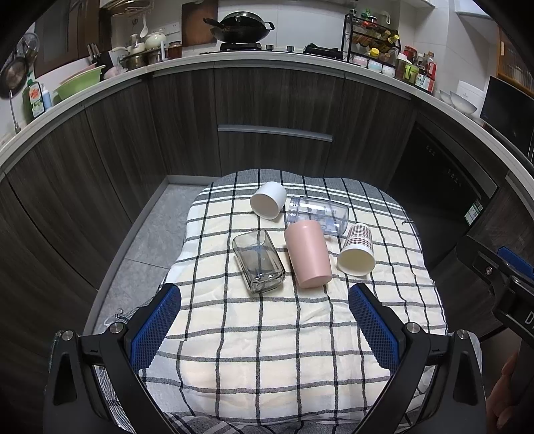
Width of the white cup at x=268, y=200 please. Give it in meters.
roughly 0.086 m
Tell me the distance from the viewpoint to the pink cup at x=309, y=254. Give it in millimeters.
roughly 337 mm
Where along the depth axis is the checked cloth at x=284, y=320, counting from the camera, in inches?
roughly 12.3 in
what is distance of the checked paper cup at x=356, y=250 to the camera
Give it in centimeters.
roughly 34.0 cm
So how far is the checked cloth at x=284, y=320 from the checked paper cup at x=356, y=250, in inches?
roughly 6.9 in
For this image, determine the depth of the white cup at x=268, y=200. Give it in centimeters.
roughly 42.7 cm
